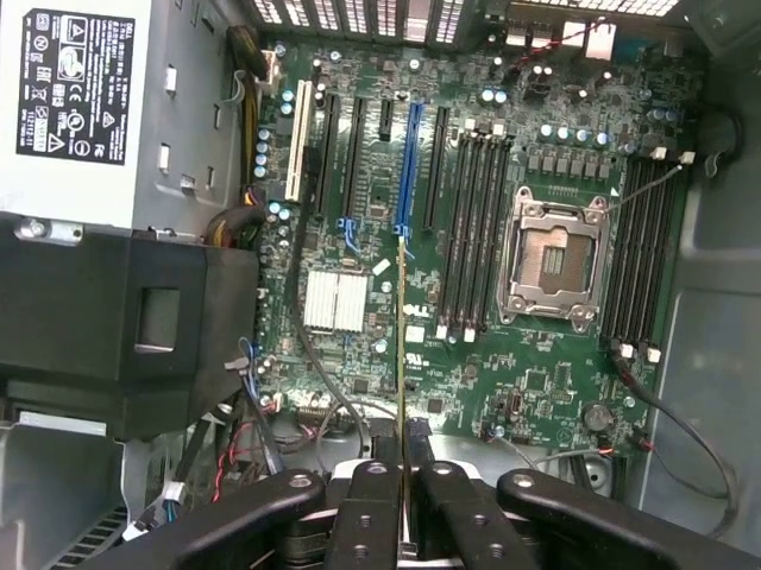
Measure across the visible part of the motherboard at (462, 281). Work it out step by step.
Physical span ≈ 29.1 cm
Endpoints: (447, 434), (485, 50)
Apparent span = √((485 − 447)² + (434 − 50)²) = 386 px
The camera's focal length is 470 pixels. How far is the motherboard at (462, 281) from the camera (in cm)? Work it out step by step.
Depth = focal length × physical span ÷ apparent span = 470 × 29.1 ÷ 386 = 35.4 cm
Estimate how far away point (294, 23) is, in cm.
32.9
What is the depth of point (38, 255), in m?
0.211
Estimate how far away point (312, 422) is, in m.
0.363
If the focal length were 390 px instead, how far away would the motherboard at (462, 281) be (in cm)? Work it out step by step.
Depth = focal length × physical span ÷ apparent span = 390 × 29.1 ÷ 386 = 29.4 cm
